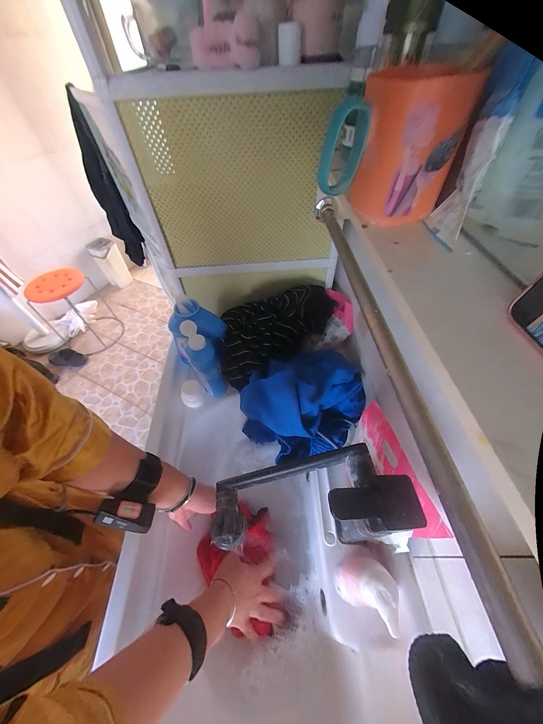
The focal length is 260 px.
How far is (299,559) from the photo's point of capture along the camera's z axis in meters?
0.502

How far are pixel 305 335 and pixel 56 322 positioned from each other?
2.115 meters

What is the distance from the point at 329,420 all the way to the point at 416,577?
262 millimetres

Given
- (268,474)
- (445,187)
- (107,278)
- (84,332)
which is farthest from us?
(107,278)

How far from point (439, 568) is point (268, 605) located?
303 millimetres

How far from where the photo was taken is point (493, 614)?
0.141m

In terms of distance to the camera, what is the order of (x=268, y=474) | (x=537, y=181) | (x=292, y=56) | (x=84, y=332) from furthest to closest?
(x=84, y=332) > (x=292, y=56) > (x=268, y=474) > (x=537, y=181)

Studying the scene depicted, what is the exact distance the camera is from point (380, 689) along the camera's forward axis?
356 mm

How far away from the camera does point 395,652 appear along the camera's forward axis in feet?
1.166

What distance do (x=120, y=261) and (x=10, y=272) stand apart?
0.721 meters

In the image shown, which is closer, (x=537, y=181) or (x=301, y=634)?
(x=537, y=181)

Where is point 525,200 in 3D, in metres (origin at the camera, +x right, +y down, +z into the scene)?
(0.204, -0.130, 0.205)

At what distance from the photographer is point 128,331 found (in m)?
1.934

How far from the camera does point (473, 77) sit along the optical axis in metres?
0.186

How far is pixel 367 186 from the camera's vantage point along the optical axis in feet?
1.090

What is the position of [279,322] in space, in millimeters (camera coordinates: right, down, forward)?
(17, -88, 572)

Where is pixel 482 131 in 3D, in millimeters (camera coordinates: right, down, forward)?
(146, -160, 177)

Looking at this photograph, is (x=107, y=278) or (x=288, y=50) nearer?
(x=288, y=50)

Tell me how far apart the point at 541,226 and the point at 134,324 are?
2.178 meters

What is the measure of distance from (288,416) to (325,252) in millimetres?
380

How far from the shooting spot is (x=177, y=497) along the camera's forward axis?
405 millimetres

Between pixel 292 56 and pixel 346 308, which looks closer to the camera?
pixel 292 56

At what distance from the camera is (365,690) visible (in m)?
0.363
